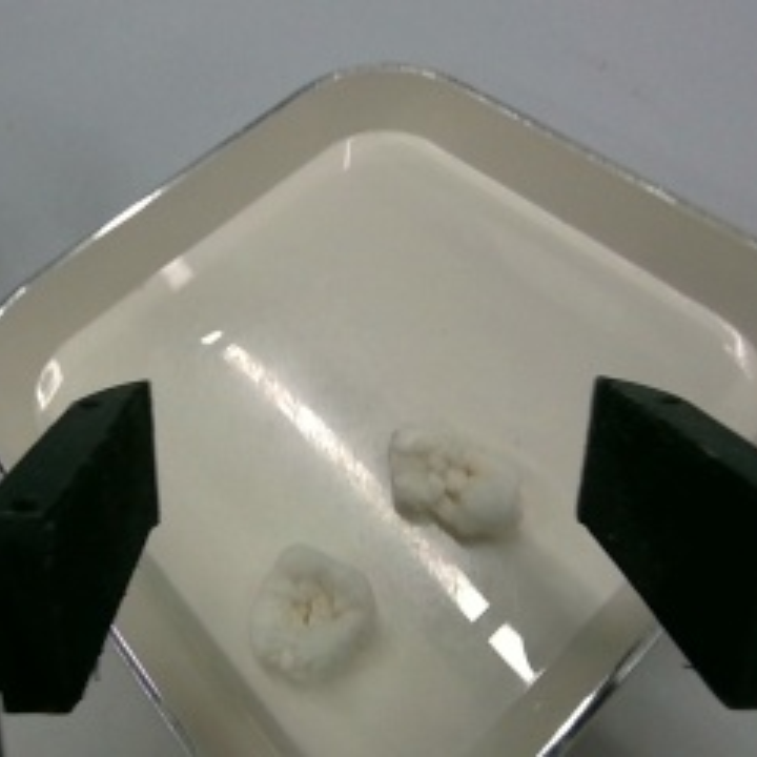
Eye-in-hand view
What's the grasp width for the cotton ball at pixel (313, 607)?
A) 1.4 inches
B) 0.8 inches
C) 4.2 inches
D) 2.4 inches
B
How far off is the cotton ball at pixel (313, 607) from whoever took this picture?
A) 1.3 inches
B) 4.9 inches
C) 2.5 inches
B
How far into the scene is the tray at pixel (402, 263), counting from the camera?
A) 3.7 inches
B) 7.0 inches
B
